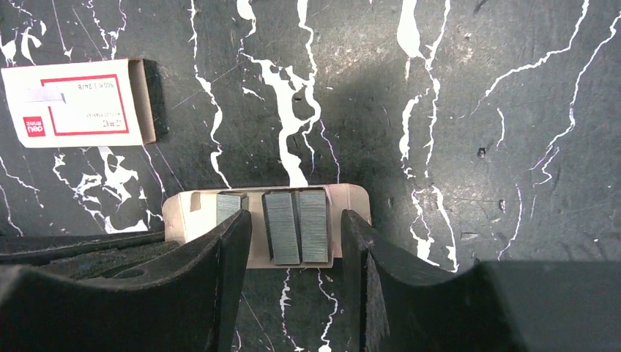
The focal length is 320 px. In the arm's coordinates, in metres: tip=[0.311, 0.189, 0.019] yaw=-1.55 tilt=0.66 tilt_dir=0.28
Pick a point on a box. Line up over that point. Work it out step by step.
Box: pixel (78, 103)
Going straight down, the gripper lands at: (294, 216)
Offset right in the image ≈ -0.102 m
Offset up in the image ≈ 0.053 m
Image right, in the arm's axes = (cos(yaw), sin(yaw)) = (cos(-1.55), sin(-1.55)) = (0.021, -1.000)
Image up, in the arm's axes = (-sin(yaw), cos(yaw)) = (1.000, 0.021)
Move = offset right × image right + offset up × image up = -0.102 × (0.021, -1.000) + 0.053 × (1.000, 0.021) = (0.051, 0.103) m
New position = tip + move = (0.311, 0.189) + (0.051, 0.103) = (0.362, 0.292) m
Length of the move = √(0.051² + 0.103²) = 0.115 m
Lined up before the move (within 0.02 m)? 0.115 ≥ 0.02, so no
